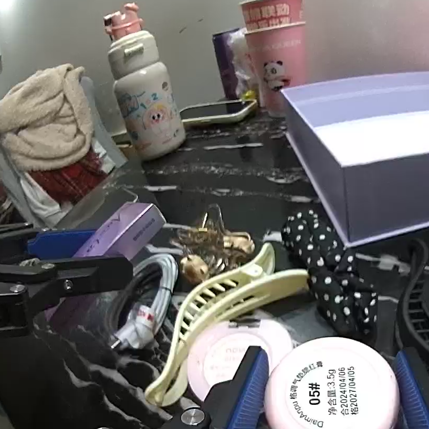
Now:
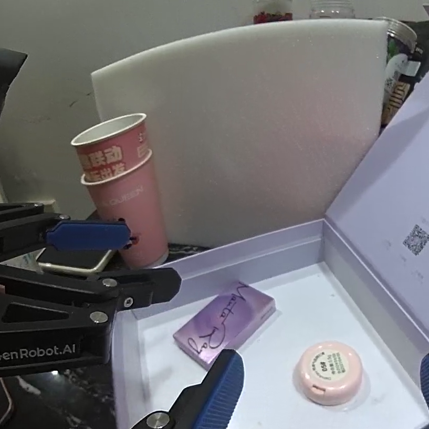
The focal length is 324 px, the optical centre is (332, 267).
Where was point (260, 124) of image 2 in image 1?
[397, 3]
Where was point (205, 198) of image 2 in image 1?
[347, 59]
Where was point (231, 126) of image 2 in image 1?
[375, 4]
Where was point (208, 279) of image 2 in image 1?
[359, 102]
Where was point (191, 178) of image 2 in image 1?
[337, 42]
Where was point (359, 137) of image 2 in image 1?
out of view
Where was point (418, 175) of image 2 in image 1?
out of view
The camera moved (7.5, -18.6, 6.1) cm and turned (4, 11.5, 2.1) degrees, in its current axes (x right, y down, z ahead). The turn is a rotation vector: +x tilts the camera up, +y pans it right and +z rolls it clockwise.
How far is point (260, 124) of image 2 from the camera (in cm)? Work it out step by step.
In image 1: (397, 3)
Lens distortion: too large to triangulate
Depth by eye ~ 28.1 cm
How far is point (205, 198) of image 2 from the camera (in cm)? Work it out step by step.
In image 1: (347, 59)
Lens distortion: too large to triangulate
Depth by eye ~ 33.9 cm
